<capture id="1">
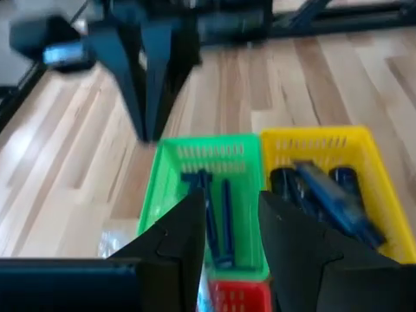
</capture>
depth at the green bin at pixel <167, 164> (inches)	13
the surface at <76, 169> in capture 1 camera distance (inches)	15
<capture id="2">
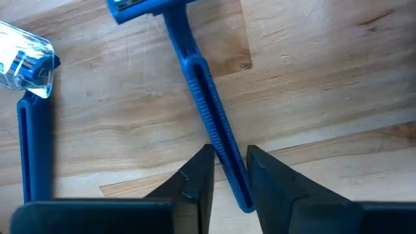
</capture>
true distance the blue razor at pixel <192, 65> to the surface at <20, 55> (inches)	3
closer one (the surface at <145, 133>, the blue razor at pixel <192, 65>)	blue razor at pixel <192, 65>
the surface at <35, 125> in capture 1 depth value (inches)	19
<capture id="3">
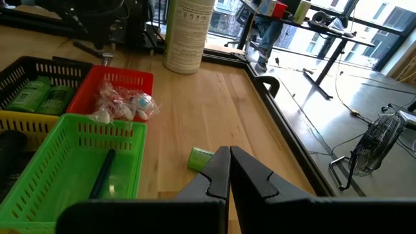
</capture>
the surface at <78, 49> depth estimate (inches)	21
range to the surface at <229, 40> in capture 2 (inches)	4
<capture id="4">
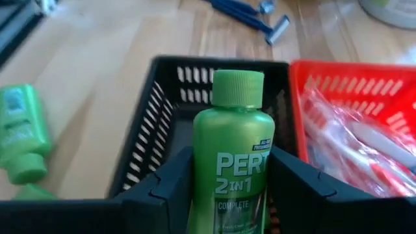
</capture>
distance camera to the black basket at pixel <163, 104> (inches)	7
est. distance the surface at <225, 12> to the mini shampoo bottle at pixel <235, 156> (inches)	10
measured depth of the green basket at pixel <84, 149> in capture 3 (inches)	12
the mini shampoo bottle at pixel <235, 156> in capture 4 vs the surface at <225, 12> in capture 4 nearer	mini shampoo bottle at pixel <235, 156> in capture 4
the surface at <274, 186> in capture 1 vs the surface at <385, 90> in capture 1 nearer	surface at <274, 186> in capture 1
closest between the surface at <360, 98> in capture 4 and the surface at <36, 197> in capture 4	surface at <36, 197> in capture 4
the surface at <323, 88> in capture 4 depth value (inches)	7
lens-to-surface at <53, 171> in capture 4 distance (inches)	7
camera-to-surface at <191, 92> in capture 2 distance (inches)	4
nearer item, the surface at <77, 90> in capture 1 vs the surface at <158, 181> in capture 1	surface at <158, 181> in capture 1
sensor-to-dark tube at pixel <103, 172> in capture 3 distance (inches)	11
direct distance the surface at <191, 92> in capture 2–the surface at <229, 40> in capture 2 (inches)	1
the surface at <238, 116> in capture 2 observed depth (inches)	4
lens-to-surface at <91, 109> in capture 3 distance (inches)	14
